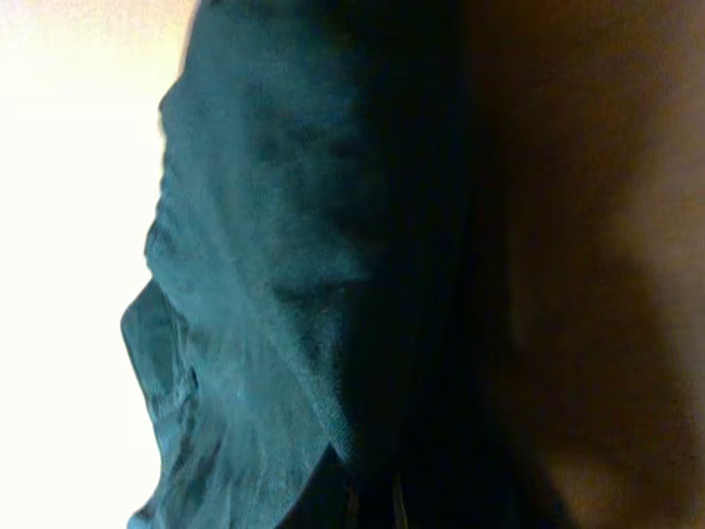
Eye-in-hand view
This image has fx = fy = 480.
<question>Looking at this photo, what's the depth of the surface at column 494, row 30 in millimetres?</question>
<answer>112 mm</answer>
<question>In this picture, how far from the camera is the surface at column 231, row 166 in millimetres?</question>
<answer>171 mm</answer>
<question>How far are the surface at column 442, row 165 and the surface at column 219, row 376 from each other in millimetres?</question>
<answer>144 mm</answer>
<question>Camera-wise, the surface at column 84, row 43 or the surface at column 448, row 288, which is closer?</question>
<answer>The surface at column 448, row 288</answer>
<question>Would you say the surface at column 442, row 165 or the surface at column 219, row 376 is farther from the camera?</question>
<answer>The surface at column 219, row 376</answer>
<question>For this image, determine the depth of the surface at column 385, row 138. Answer in millimetres.</question>
<answer>125 mm</answer>
